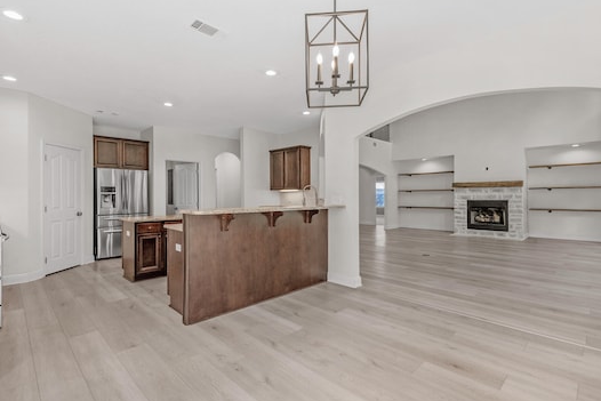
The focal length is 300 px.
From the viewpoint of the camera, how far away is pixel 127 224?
4.57 meters

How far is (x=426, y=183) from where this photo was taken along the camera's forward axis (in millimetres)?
10491

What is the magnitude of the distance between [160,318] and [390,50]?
372 cm

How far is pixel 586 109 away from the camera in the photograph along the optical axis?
24.1 ft

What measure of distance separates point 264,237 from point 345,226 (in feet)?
3.95

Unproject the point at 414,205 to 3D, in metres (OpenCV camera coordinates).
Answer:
(4.00, 0.15, 10.75)

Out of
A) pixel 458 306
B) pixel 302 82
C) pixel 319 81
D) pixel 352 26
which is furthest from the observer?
pixel 302 82

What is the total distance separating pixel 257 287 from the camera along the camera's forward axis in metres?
3.52

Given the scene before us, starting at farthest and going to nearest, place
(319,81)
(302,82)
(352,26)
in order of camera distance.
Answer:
(302,82) → (352,26) → (319,81)

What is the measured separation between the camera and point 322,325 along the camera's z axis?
9.60 ft

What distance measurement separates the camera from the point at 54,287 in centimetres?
408

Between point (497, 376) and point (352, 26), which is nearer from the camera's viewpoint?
point (497, 376)

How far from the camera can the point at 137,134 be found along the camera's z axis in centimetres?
674

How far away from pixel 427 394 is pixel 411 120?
9.68m

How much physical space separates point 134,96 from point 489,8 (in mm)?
4597

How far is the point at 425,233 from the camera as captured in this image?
942 cm

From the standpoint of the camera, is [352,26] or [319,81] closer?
[319,81]

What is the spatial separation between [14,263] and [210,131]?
13.9 feet

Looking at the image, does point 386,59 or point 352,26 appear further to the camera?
point 386,59

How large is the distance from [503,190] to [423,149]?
2629 mm

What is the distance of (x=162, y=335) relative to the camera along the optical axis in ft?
8.82

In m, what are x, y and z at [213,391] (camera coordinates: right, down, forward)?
(-0.56, 1.22, 1.94)

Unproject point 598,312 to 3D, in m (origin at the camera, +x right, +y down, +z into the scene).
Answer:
(3.06, 1.15, 3.21)
